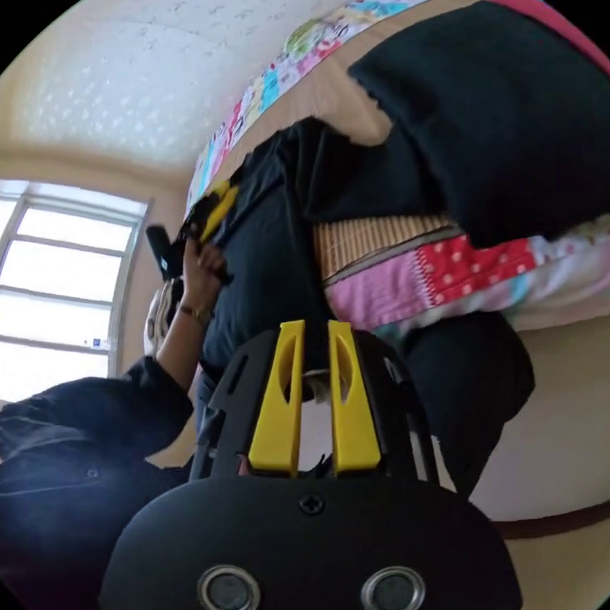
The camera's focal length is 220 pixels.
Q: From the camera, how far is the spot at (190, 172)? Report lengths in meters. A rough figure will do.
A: Looks like 1.83m.
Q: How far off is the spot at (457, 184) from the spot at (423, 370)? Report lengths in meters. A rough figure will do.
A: ~0.18m
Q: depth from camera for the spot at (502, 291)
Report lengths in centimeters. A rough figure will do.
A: I'd estimate 17cm.
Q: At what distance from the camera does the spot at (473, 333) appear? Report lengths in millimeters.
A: Roughly 192mm from the viewpoint.
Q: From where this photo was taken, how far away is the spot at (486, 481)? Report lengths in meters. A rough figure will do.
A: About 0.46m.
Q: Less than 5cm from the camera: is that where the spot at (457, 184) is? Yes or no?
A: no
